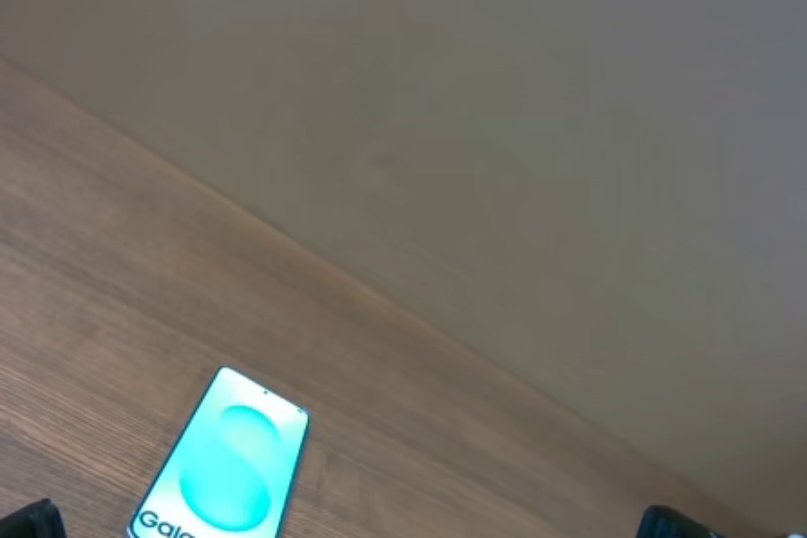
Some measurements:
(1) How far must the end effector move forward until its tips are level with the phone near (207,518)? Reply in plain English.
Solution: Depth-wise, along the approach, the phone near (207,518) lies in front of the fingers by 14 cm.
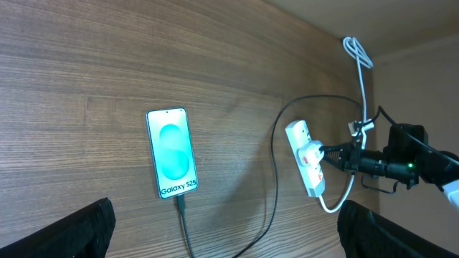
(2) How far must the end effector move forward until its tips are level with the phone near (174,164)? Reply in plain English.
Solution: Depth-wise, along the approach, the phone near (174,164) lies in front of the fingers by 25 cm.
